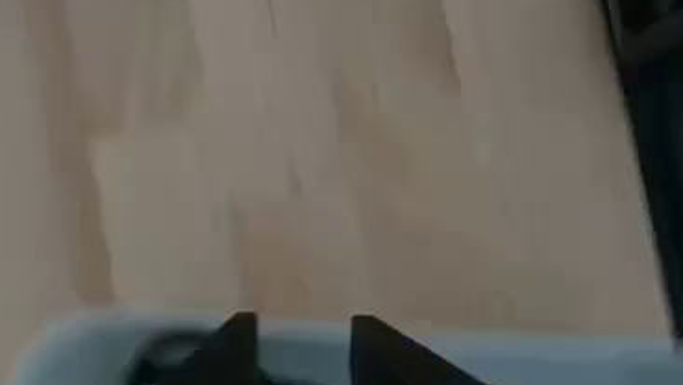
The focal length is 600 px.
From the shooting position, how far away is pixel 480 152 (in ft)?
0.785

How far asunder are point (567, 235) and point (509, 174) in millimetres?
32

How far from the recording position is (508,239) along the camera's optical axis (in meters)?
0.237

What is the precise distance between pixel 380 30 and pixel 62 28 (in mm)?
123

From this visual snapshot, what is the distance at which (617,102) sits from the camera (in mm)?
248

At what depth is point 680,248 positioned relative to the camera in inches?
9.54

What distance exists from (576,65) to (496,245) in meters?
0.076

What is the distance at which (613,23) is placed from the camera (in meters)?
0.252

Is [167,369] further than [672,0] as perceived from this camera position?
No

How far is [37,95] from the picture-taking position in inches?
8.71

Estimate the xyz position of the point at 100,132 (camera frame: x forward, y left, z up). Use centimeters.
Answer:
(22.3, 9.3, 2.3)

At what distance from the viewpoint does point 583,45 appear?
24.9 cm

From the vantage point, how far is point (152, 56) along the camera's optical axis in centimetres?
22.9

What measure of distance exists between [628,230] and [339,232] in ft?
0.359

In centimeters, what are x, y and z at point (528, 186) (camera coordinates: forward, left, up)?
(24.0, -7.0, 0.2)

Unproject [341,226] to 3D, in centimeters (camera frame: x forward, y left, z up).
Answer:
(23.1, 0.1, -1.3)

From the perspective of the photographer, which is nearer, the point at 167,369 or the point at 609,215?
the point at 167,369

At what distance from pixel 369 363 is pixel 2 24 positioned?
0.691 feet

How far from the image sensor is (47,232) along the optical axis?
215 millimetres

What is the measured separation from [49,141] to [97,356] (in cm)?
8.4
